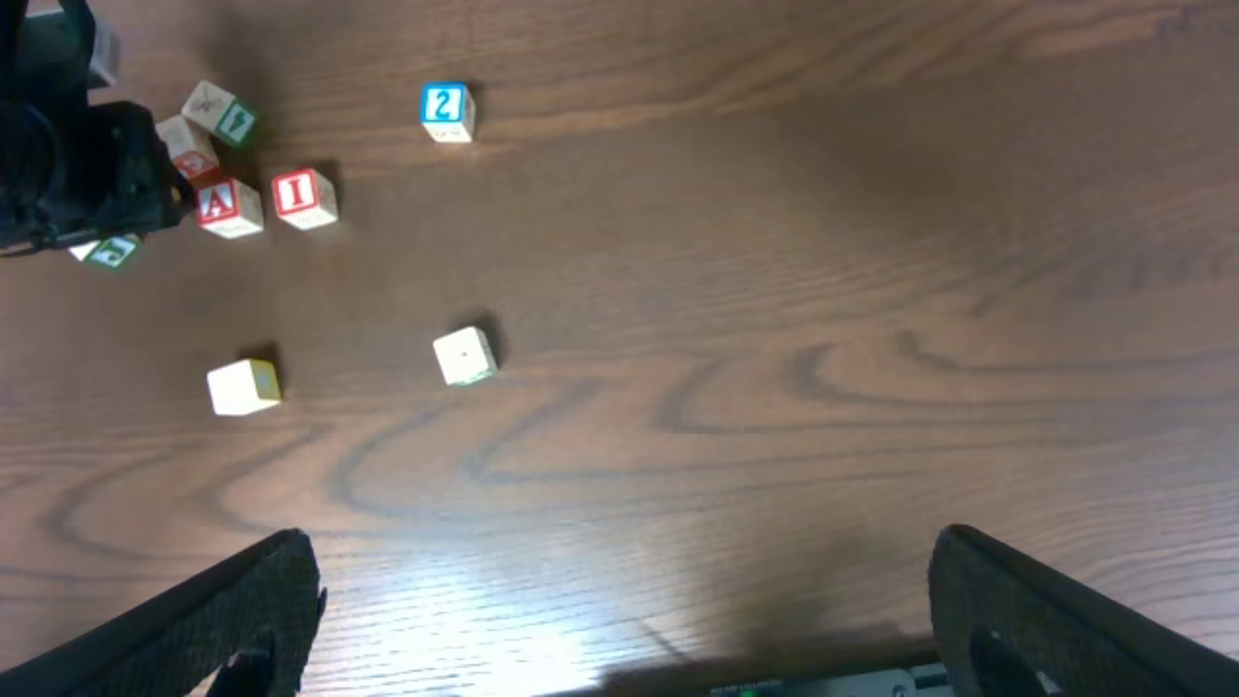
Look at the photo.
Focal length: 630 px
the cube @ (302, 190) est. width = 0.04 m
